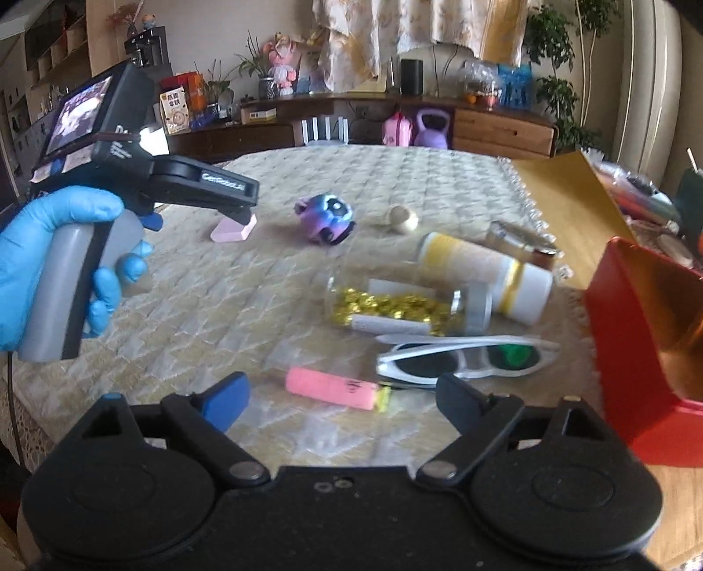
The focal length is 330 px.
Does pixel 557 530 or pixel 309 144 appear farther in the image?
pixel 309 144

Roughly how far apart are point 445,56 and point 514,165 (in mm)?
1375

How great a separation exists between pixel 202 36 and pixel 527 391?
8.453 feet

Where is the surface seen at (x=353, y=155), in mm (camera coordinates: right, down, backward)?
(15, -261, -556)

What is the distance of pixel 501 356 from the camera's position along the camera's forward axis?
0.636ft

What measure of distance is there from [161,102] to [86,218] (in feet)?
7.510

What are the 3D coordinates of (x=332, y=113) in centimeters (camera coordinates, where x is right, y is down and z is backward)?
(-7.1, -103.8, -162.3)

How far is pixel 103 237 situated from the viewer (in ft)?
0.507

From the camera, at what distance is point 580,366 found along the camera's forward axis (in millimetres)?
194

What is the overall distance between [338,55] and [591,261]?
172.3 centimetres

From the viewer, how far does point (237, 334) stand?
0.770 feet

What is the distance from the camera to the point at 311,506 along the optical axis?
1.87 inches

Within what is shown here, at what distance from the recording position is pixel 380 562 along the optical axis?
0.117 ft

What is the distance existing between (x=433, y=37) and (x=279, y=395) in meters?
1.760

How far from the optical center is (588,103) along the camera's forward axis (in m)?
1.095

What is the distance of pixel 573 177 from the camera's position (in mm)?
452

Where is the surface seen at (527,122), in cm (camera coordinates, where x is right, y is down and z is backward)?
(85.0, -82.7, -119.3)

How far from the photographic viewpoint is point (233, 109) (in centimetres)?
172.2

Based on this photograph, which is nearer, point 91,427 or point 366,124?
point 91,427

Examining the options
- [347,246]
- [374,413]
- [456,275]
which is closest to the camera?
[374,413]

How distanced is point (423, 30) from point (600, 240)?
1547 mm

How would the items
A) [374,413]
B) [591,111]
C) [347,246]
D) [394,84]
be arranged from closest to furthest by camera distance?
[374,413] → [347,246] → [591,111] → [394,84]

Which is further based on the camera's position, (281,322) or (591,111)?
(591,111)
